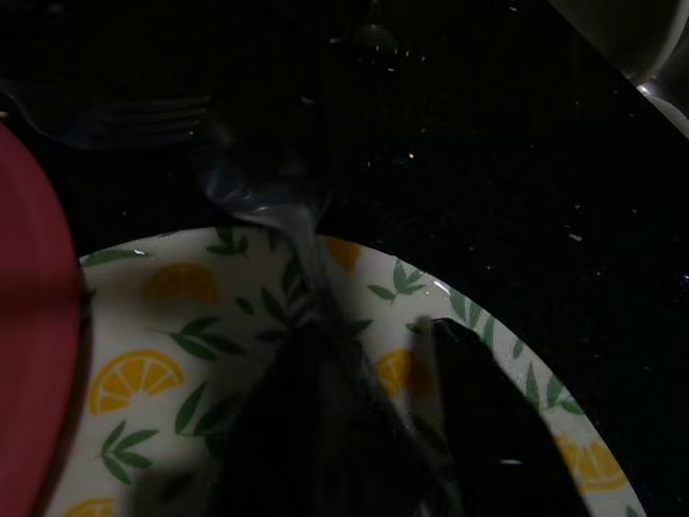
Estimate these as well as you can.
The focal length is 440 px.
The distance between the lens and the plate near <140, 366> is 4.0 in.
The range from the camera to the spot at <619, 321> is 6.3 in.
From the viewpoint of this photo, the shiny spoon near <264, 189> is 5.1 in away.
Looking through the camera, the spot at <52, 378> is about 3.7 in away.
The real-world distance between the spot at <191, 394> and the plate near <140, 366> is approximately 0.5 in.
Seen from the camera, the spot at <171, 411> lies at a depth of 3.9 in.
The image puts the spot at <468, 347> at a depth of 3.9 in.
